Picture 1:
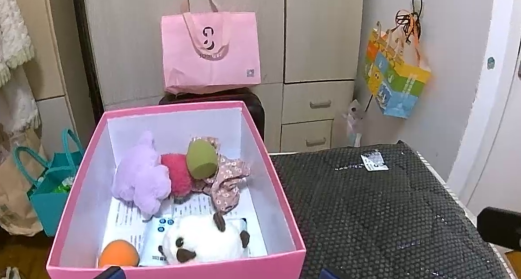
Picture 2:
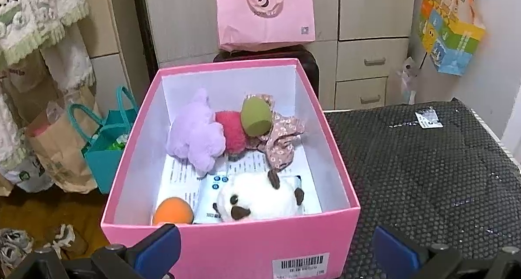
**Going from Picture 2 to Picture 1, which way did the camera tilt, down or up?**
Up.

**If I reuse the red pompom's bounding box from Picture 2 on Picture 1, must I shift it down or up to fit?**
Down.

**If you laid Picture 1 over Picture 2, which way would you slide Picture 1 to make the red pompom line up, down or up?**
Up.

